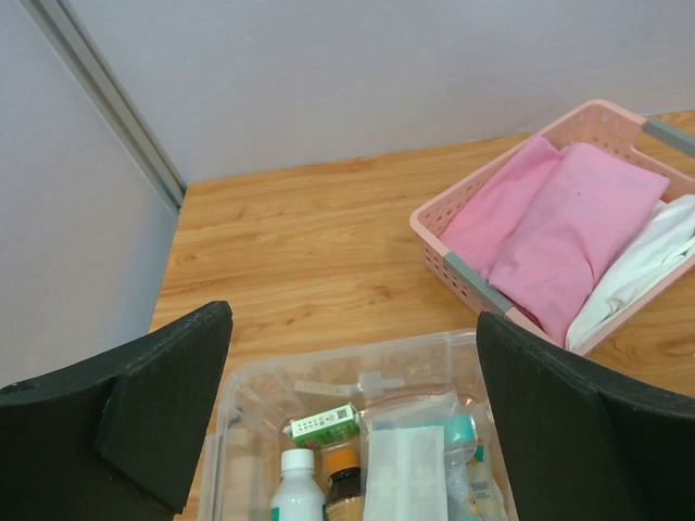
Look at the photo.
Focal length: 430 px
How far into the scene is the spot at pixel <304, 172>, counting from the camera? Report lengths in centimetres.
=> 63.8cm
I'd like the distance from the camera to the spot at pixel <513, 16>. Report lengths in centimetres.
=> 48.4cm
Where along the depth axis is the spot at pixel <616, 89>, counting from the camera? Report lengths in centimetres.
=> 56.3cm
